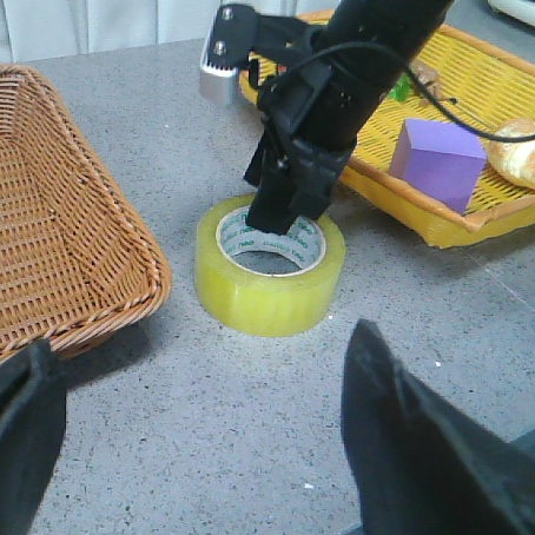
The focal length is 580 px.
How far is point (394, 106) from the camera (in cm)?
67.5
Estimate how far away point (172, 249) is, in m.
0.480
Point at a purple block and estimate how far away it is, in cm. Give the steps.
Position in the image: (438, 163)
Edges: (399, 139), (478, 179)
Size in pixels = sqrt((478 - 399)^2 + (179 - 139)^2) = 89 px
Actual size: about 7.2 cm
Depth = focal length * actual size / size in pixels = 580 * 7.2 / 89 = 46.9 cm
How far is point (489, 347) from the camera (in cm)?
42.5
